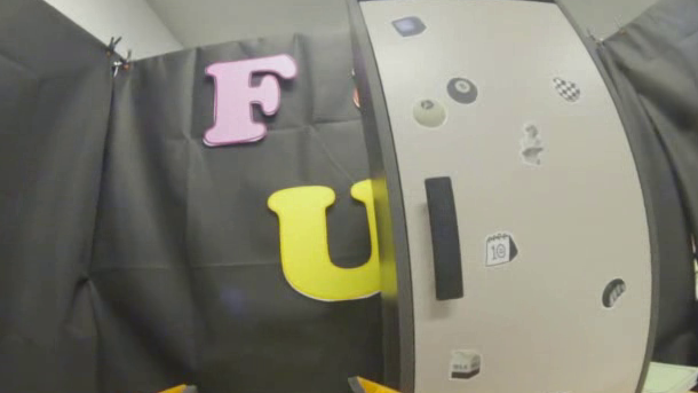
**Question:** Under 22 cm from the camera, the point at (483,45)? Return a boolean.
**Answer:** False

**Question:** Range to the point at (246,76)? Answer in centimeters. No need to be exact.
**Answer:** Depth: 105 cm.

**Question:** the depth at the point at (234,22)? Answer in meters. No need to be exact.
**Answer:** 2.34 m from the camera.

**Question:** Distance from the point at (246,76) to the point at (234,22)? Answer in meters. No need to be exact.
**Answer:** Estimated: 1.73 m.

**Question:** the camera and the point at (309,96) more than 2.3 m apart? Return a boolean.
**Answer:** False

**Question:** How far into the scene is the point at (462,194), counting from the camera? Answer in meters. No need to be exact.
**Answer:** Estimated at 0.44 m.

